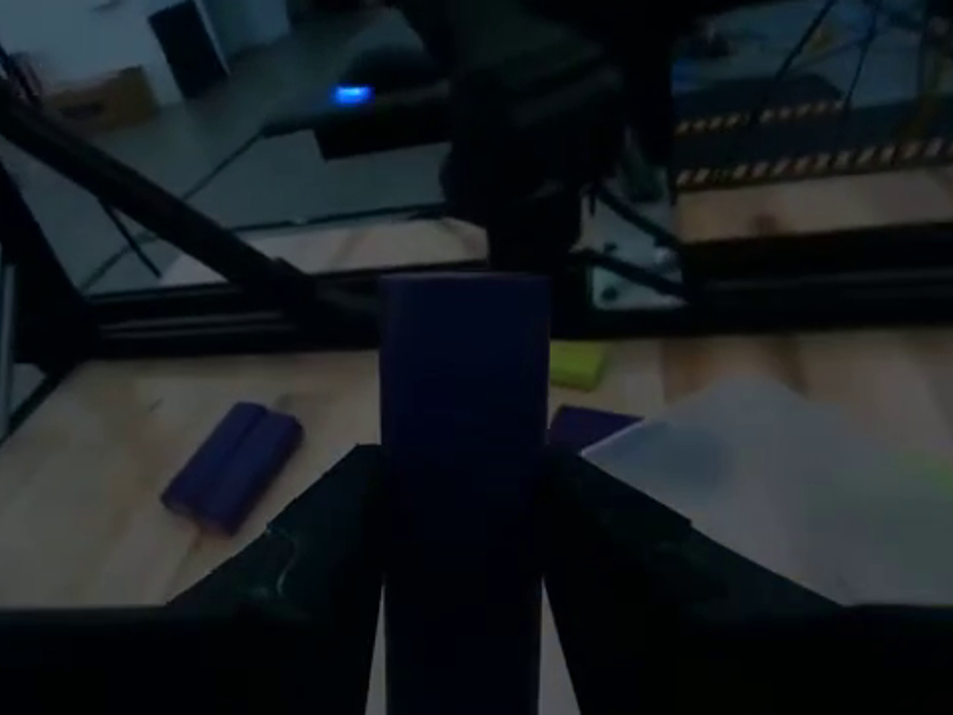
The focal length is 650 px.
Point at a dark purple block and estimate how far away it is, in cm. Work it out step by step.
Pixel: (199, 475)
Edge pixels: (175, 511), (248, 404)
Size in pixels = √((248 - 175)² + (511 - 404)²) = 130 px
True size ≈ 7.6 cm
Distance from the camera = focal length × true size / size in pixels = 650 × 7.6 / 130 = 38.0 cm
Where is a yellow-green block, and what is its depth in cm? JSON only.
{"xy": [578, 358], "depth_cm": 35.4}
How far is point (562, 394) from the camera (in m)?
0.349
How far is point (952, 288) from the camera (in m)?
0.325
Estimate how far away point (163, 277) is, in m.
0.563
